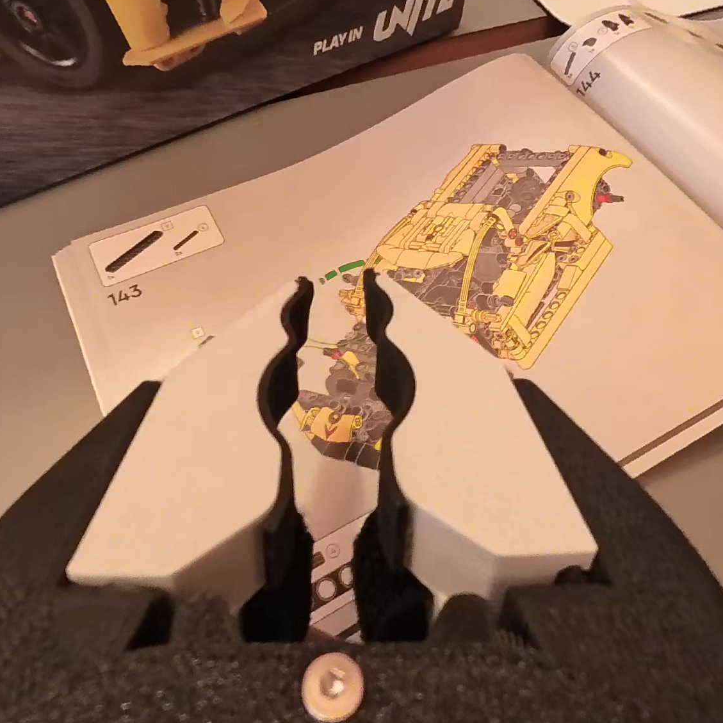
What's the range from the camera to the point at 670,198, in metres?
0.221 m.

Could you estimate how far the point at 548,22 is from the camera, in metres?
0.313 m.

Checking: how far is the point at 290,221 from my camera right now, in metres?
0.230 m.

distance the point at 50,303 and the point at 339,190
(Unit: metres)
0.135 m.

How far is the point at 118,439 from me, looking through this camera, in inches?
3.2 in.

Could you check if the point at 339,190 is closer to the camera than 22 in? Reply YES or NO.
YES.

